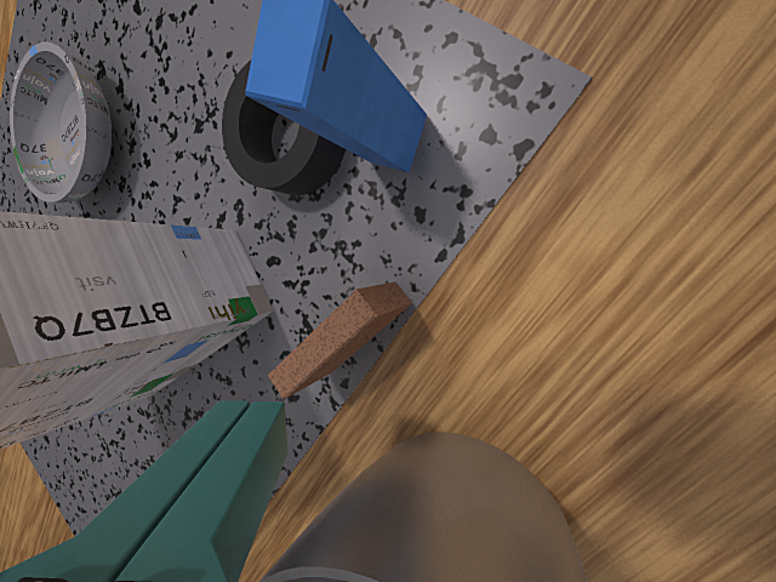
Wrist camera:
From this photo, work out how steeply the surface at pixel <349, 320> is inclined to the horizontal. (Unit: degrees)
0

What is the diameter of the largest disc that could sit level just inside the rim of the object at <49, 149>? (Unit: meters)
0.08

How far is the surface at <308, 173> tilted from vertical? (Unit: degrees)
1

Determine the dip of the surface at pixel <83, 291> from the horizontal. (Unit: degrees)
90

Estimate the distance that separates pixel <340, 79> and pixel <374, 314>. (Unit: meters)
0.06

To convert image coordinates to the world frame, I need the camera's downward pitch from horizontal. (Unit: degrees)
65

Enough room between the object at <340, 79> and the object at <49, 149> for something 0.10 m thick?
Yes.

